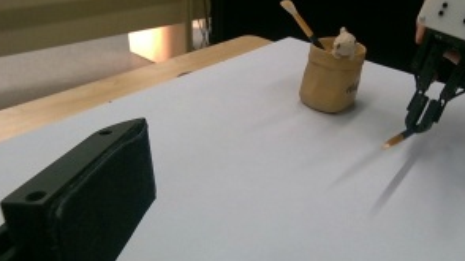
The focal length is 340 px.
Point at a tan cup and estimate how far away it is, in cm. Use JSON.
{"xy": [329, 83], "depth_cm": 42.4}
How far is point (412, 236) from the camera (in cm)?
28.2
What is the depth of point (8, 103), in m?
1.659
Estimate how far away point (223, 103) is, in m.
0.438
